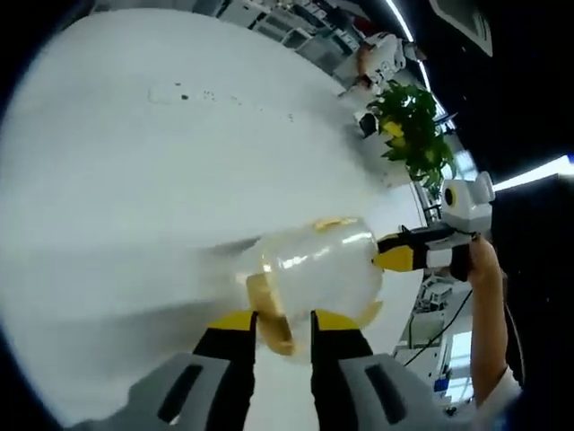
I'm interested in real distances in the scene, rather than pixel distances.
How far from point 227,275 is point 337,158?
0.356m

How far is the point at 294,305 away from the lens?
0.364 ft

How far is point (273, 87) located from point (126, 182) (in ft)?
1.189

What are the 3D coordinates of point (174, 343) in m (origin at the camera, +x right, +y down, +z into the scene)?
(-0.091, 0.100, 0.114)

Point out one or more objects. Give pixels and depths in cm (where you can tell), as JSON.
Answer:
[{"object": "potted plant", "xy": [408, 135], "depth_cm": 39.2}, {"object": "near-end yellow latch", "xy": [267, 310], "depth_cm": 10.6}, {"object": "clear plastic food container", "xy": [318, 269]}]

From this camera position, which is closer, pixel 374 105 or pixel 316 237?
pixel 316 237

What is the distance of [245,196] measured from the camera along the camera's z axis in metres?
0.212

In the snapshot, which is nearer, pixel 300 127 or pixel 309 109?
pixel 300 127

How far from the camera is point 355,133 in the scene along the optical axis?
59.9cm

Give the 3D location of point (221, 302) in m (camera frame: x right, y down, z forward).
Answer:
(-0.057, 0.072, 0.155)

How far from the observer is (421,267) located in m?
0.164

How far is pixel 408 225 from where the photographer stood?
2.345 feet

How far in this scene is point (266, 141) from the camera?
26.5 centimetres

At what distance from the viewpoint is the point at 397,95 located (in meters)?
0.382

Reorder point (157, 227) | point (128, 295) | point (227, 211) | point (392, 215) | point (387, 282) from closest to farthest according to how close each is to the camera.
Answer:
point (128, 295), point (157, 227), point (227, 211), point (387, 282), point (392, 215)

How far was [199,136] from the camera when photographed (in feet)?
0.629

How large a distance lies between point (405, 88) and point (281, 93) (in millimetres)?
367

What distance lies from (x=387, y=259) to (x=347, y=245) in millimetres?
62
